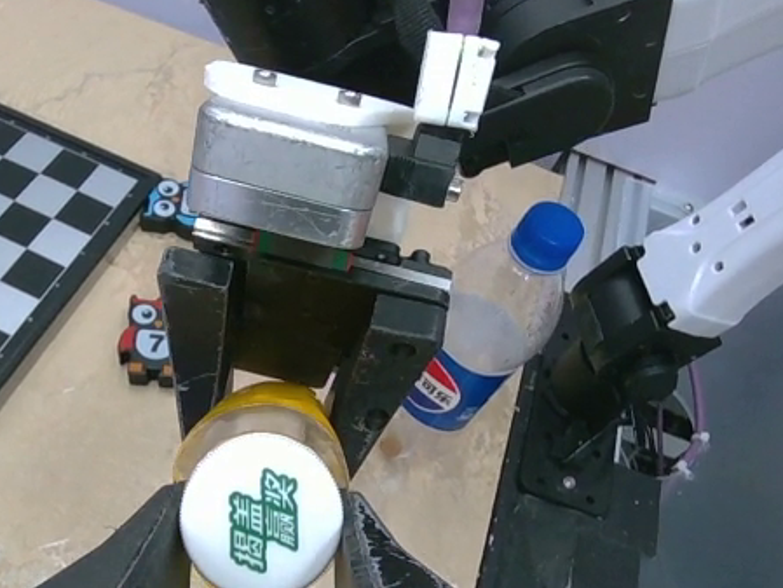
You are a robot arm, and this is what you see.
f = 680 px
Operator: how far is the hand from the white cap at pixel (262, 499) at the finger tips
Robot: about 2.8cm
